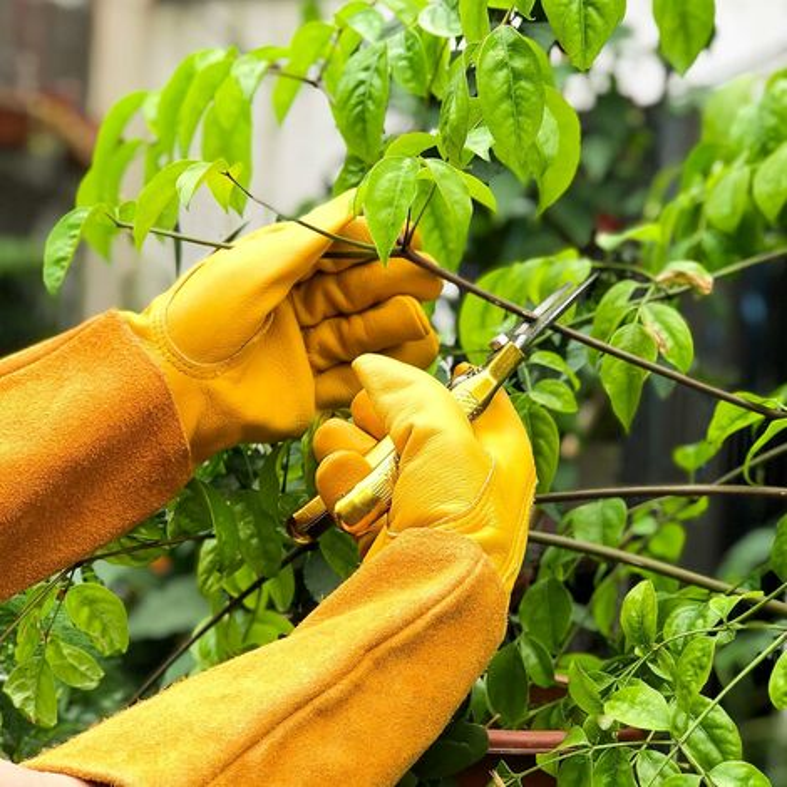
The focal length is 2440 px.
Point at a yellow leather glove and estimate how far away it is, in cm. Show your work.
Position in the image: (282, 330)
Endpoints: (168, 380), (422, 270)
Span in the image = sqrt((422 - 168)**2 + (380 - 270)**2) = 277 px
Actual span ~ 14.3 cm
Depth = focal length * actual span / span in the image = 2440 * 14.3 / 277 = 126.0 cm
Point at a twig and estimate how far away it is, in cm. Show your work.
Position in the image: (213, 623)
Endpoints: (129, 700), (315, 545)
Span in the image = sqrt((315 - 129)**2 + (700 - 545)**2) = 242 px
Actual span ~ 14.0 cm
Depth = focal length * actual span / span in the image = 2440 * 14.0 / 242 = 141.2 cm
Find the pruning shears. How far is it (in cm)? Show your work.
Position in the image: (466, 397)
Endpoints: (298, 541), (593, 277)
Span in the image = sqrt((593 - 298)**2 + (541 - 277)**2) = 396 px
Actual span ~ 19.2 cm
Depth = focal length * actual span / span in the image = 2440 * 19.2 / 396 = 118.3 cm
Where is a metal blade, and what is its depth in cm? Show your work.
Position in the image: (550, 312)
Endpoints: (516, 342), (593, 275)
Span in the image = sqrt((593 - 516)**2 + (342 - 275)**2) = 102 px
Actual span ~ 5.1 cm
Depth = focal length * actual span / span in the image = 2440 * 5.1 / 102 = 122.0 cm
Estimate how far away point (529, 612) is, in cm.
136.6
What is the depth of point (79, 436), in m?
1.212
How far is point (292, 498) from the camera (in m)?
1.337
